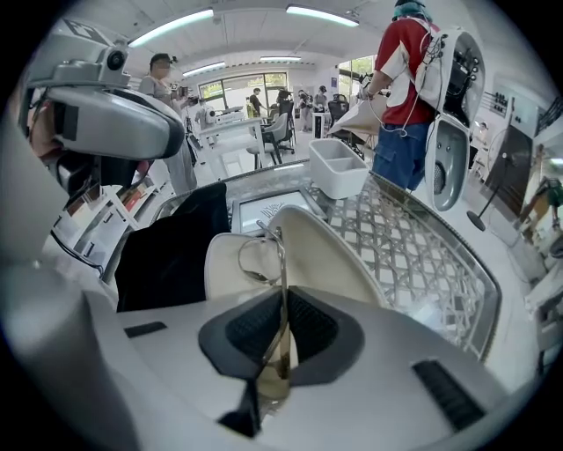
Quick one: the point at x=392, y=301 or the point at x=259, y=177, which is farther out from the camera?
The point at x=259, y=177.
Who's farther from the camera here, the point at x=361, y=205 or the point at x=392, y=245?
The point at x=361, y=205.
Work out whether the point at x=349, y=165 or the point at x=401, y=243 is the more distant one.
The point at x=349, y=165.
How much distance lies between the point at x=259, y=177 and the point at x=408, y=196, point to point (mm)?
About 403 mm.
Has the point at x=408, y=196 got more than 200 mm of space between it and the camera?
Yep.
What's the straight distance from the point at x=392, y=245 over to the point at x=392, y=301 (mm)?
About 95 mm.
